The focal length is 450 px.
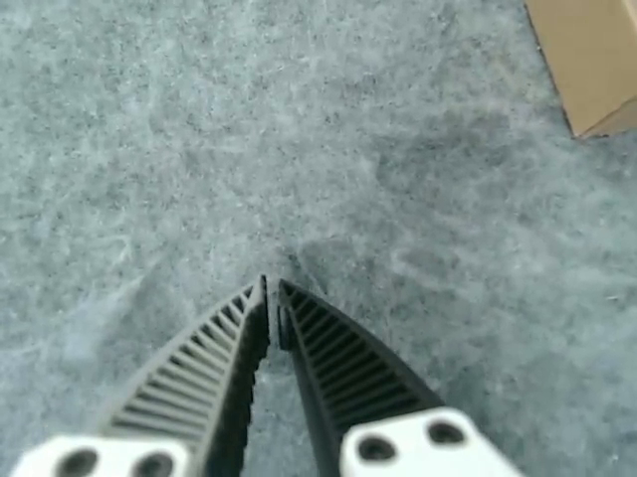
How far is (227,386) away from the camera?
8.8 centimetres

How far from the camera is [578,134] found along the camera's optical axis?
14.7cm

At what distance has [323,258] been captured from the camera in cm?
14.1

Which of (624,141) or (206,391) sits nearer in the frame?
(206,391)

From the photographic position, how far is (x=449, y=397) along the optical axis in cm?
13.4

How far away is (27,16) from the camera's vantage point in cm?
15.4

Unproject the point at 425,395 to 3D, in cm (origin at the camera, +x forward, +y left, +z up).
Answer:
(8.3, -2.0, -2.8)

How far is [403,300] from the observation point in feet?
0.455

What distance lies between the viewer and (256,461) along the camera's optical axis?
13.0 cm

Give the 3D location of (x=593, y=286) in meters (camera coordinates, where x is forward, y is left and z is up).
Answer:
(0.140, -0.086, -0.014)

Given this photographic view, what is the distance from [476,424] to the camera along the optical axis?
132 millimetres

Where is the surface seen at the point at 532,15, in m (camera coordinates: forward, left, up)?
(0.155, -0.074, 0.078)

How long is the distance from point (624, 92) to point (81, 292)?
170mm

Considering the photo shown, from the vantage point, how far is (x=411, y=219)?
0.471ft

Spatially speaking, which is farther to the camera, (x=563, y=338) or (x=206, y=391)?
(x=563, y=338)

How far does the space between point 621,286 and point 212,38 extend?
156 millimetres

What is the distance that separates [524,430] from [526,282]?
0.144ft

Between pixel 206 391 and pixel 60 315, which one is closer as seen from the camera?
pixel 206 391

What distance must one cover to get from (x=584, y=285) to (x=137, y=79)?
0.159 m

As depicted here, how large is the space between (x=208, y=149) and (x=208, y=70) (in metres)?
0.028

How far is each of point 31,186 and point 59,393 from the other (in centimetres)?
6.5
